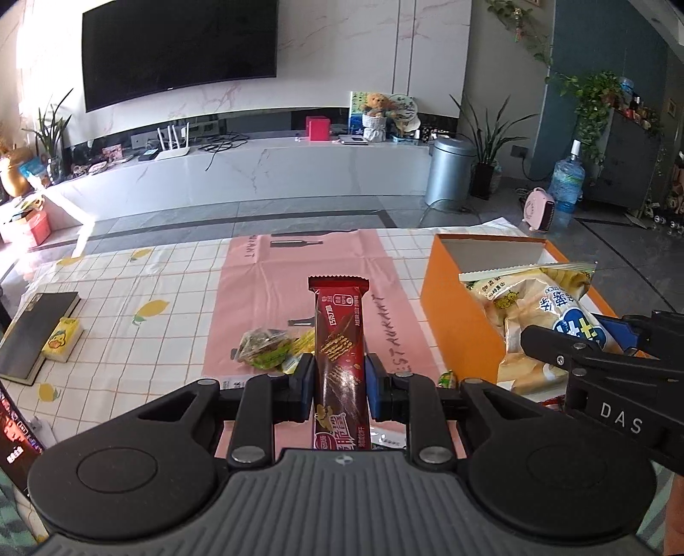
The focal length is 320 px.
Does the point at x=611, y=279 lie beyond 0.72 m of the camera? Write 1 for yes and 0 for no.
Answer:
1
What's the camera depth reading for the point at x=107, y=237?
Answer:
About 1.42 m.
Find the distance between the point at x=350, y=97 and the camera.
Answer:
About 1.69 m.
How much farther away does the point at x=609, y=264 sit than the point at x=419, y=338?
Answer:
About 1.03 m.
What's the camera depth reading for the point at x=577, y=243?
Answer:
About 1.62 m.
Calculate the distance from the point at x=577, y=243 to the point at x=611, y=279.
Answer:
About 0.37 m.
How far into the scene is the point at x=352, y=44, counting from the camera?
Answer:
About 1.47 m.
